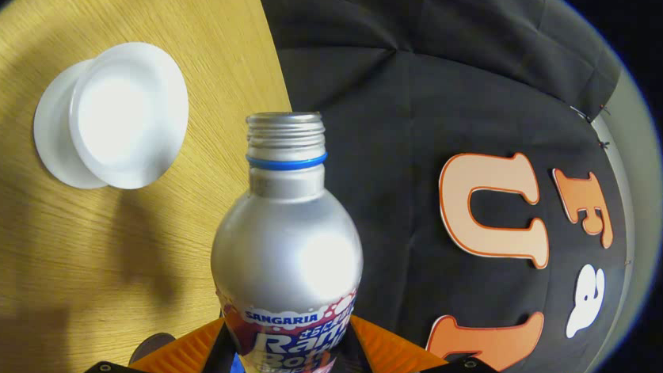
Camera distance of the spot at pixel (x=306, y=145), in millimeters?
75 millimeters
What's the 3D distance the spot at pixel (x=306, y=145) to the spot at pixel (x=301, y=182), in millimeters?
13 millimeters
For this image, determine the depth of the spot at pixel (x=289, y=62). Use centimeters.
61.9 centimeters
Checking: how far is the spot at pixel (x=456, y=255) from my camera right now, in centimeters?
42.7 centimeters
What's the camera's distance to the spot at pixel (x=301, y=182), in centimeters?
7.8 centimeters
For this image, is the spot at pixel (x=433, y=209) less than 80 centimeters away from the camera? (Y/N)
Y
